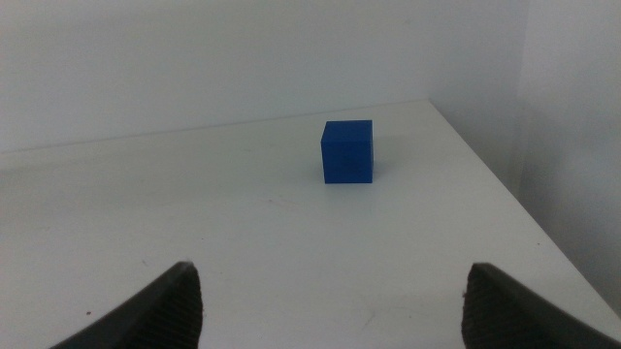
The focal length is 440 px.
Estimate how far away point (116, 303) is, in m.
0.34
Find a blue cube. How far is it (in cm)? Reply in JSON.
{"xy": [346, 152], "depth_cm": 43.2}
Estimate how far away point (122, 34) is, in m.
0.57
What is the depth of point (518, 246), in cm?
34.2
